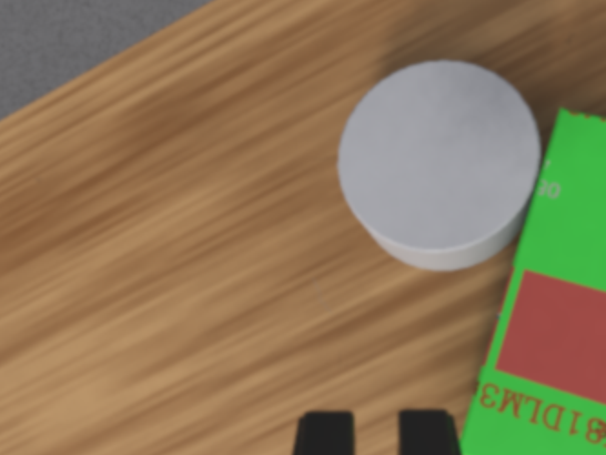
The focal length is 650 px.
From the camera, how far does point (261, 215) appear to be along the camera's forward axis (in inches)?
8.33

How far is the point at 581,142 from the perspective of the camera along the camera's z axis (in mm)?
159

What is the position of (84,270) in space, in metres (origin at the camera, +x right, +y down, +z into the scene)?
(-0.072, 0.015, 0.225)

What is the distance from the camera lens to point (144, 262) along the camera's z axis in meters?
0.22

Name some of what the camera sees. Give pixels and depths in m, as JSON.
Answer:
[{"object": "cylinder", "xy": [441, 164], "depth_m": 0.171}]

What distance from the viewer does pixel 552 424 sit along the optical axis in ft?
0.47

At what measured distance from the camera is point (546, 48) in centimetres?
19.7

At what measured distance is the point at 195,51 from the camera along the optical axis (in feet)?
0.77

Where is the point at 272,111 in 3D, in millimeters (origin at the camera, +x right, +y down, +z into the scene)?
(-10, -38, 219)

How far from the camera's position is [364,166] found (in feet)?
0.58

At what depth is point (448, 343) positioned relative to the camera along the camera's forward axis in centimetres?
18.4
